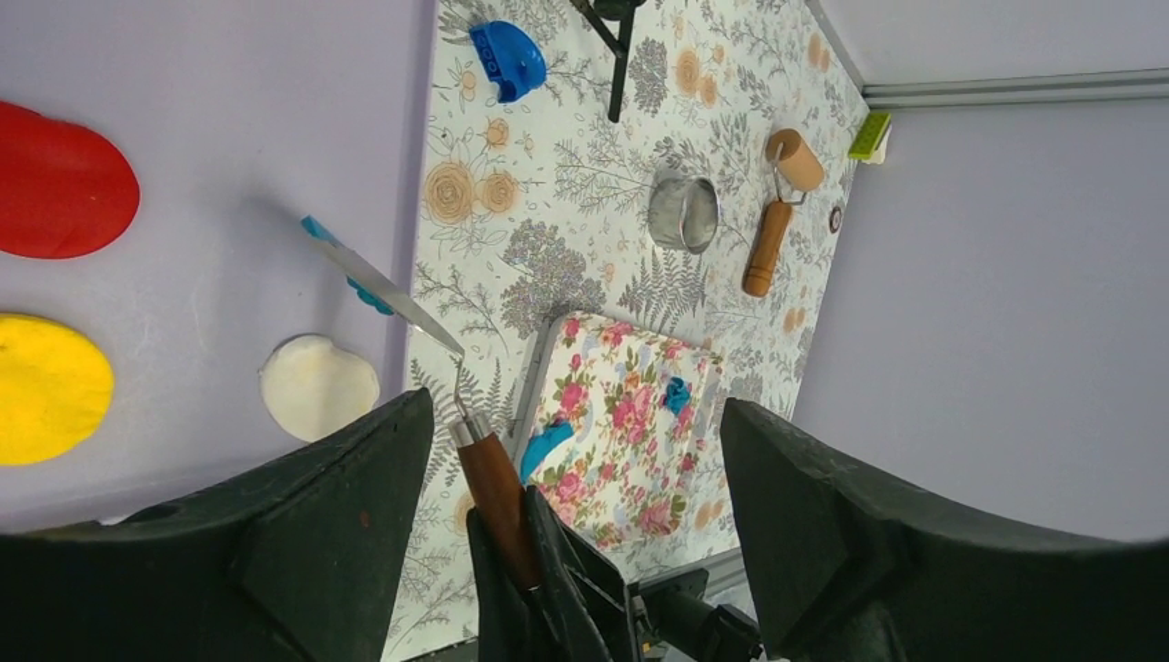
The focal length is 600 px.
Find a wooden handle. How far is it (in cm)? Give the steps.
Position in the image: (772, 228)
Opposite edges: (752, 295), (781, 202)
Size in pixels = sqrt((781 - 752)**2 + (295 - 202)**2) = 97 px
Actual size ~ 11.8 cm
Depth = focal length * actual size / size in pixels = 600 * 11.8 / 97 = 73.0 cm
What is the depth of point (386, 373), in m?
0.372
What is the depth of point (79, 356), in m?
0.247
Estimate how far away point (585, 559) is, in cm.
30.8
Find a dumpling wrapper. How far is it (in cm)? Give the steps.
Position in the image: (319, 379)
Opposite edges: (269, 412), (360, 357)
Size in pixels = sqrt((360 - 269)**2 + (412 - 357)**2) = 106 px
Actual size ~ 5.6 cm
Depth = focal length * actual size / size in pixels = 600 * 5.6 / 106 = 31.7 cm
